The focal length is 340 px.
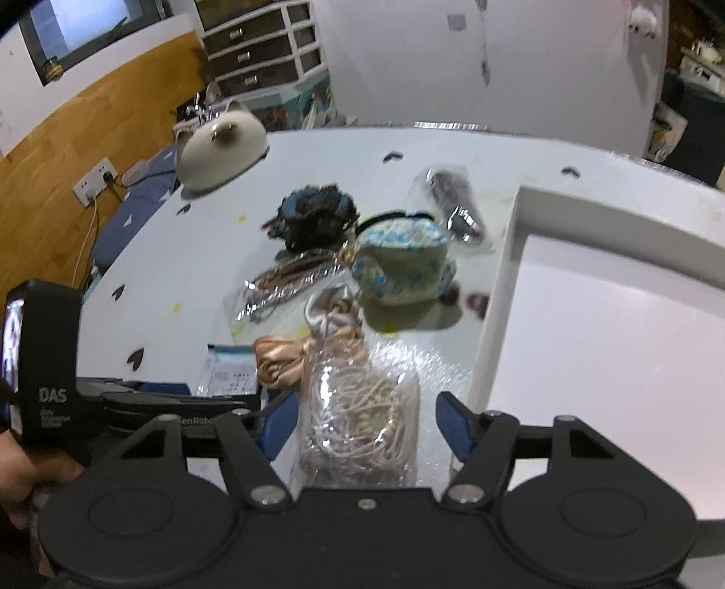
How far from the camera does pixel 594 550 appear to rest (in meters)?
0.034

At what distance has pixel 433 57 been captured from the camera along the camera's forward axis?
843 mm

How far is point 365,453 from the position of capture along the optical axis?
198 millimetres

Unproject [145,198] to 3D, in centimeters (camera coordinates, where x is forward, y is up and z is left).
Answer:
(78.3, 34.1, 65.8)

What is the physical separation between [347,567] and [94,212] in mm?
1246

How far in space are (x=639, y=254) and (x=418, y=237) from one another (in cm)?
25.4

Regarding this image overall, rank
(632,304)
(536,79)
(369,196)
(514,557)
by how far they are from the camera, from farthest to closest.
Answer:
(536,79), (369,196), (632,304), (514,557)

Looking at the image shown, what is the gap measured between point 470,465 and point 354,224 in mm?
308

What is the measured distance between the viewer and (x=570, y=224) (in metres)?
0.296

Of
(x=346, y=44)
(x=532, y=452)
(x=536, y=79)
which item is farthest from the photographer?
(x=346, y=44)

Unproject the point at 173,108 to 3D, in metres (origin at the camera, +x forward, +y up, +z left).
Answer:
(0.968, 0.809, 0.768)

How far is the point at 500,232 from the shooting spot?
1.093ft

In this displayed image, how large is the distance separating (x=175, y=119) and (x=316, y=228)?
119.1 cm

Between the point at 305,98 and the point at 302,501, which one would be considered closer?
the point at 302,501

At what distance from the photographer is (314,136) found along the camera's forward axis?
21.80 inches

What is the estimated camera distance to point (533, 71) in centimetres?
75.2

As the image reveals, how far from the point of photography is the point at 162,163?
828 mm

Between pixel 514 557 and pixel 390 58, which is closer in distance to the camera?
pixel 514 557

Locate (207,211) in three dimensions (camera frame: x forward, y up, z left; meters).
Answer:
(0.471, 0.163, 0.257)

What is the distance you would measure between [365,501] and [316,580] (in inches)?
0.78

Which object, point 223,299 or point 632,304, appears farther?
point 223,299

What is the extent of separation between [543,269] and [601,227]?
0.087 meters

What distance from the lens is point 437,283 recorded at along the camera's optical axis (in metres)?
0.264
